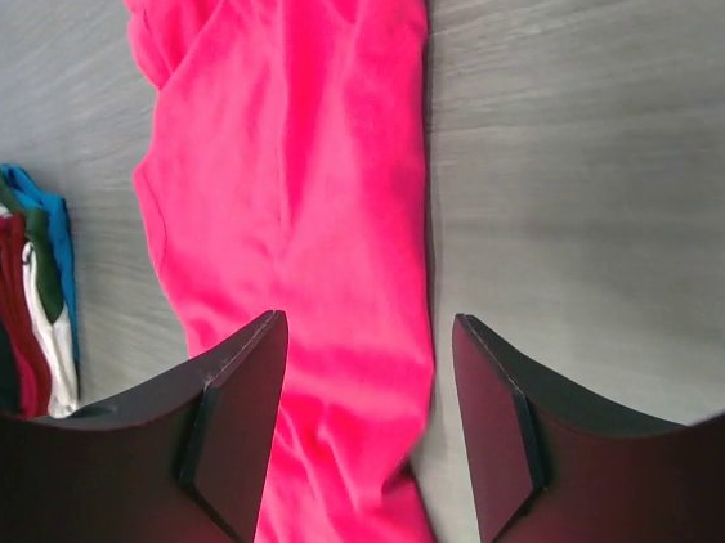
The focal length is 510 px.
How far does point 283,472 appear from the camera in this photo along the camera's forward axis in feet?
0.934

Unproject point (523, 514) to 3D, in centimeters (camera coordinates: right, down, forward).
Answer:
(2.5, 3.7, 7.7)

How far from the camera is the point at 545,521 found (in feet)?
0.227

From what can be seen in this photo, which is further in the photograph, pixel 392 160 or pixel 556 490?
pixel 392 160

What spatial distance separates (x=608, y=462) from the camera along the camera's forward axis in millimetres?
49

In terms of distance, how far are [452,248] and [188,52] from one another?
0.598 feet

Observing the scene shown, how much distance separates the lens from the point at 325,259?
230mm

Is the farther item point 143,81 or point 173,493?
point 143,81

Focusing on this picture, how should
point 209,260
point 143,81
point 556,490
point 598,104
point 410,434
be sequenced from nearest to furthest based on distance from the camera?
point 556,490
point 598,104
point 410,434
point 209,260
point 143,81

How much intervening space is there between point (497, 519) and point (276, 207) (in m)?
0.193

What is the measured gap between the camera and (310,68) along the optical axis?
0.718ft

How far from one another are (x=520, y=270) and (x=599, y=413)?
0.112 meters

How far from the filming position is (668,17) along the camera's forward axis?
13.5 cm

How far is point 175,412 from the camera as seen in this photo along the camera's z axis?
7.1cm

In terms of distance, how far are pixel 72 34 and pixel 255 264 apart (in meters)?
0.295

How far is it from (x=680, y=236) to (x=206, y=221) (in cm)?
24.6

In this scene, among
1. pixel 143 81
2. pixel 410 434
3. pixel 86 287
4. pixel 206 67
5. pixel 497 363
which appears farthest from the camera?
pixel 86 287

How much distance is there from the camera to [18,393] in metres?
0.507

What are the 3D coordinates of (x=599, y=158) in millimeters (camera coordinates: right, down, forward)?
(74, -35, 154)

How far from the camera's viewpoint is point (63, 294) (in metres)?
0.507

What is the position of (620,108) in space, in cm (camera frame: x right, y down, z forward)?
(7.8, -4.9, 14.8)

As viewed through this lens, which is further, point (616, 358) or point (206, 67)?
point (206, 67)

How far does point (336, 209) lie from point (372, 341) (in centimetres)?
6.0
